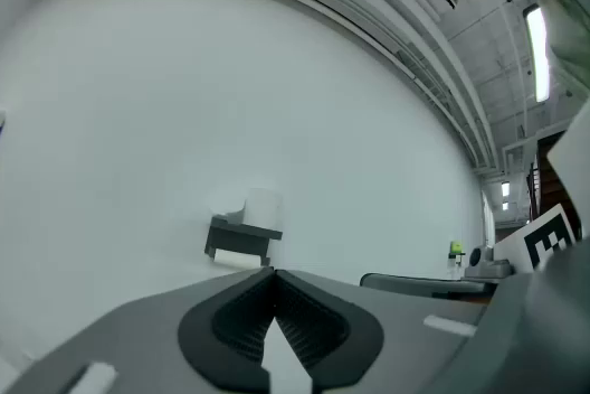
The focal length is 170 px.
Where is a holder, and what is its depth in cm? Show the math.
Pixel: (241, 238)
Endpoints: (209, 234), (266, 250)
Span in the image = √((266 - 209)² + (250 - 234)²) = 59 px
Actual span ≈ 16.7 cm
Distance = focal length · actual span / span in the image = 170 · 16.7 / 59 = 48.1 cm
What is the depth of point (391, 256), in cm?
65.4
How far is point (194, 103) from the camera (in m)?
0.48
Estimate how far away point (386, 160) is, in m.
0.75
